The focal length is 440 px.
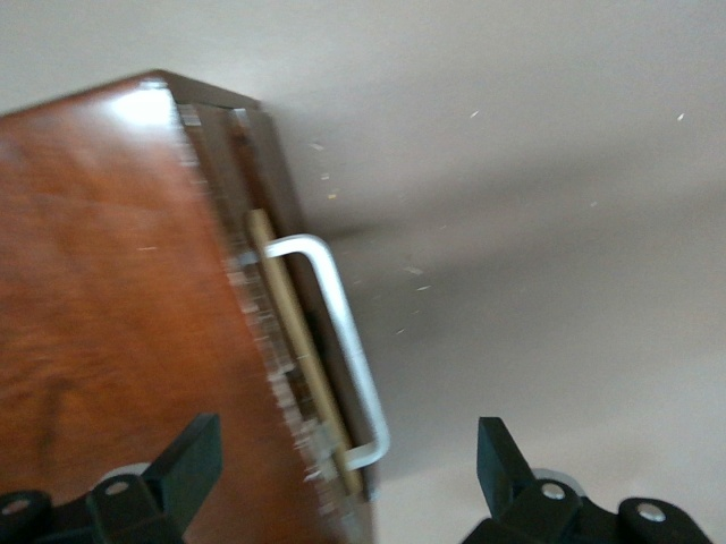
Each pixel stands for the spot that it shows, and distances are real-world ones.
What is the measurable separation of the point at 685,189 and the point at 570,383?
22.3 centimetres

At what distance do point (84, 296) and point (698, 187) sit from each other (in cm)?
49.6

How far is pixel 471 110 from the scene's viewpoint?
1.237 feet

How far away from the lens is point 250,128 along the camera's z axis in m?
0.279

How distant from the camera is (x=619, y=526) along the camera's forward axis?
0.318ft

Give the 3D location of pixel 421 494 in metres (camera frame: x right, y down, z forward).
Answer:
(0.065, 0.257, 0.515)

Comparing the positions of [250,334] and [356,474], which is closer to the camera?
[250,334]

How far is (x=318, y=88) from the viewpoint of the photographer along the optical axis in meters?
0.365

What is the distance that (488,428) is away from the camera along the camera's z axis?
139 mm

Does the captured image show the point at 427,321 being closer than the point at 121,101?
No

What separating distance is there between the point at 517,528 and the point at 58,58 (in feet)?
1.449

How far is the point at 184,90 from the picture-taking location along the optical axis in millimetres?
191

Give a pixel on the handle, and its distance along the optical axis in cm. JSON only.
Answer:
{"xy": [351, 342], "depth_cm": 27.0}

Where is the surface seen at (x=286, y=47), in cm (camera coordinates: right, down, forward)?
(-6.5, -18.6, 35.4)

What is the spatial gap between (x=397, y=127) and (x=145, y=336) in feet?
0.878

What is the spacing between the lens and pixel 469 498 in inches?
20.49

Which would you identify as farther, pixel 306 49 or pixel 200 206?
pixel 306 49

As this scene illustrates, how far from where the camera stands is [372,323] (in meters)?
0.439
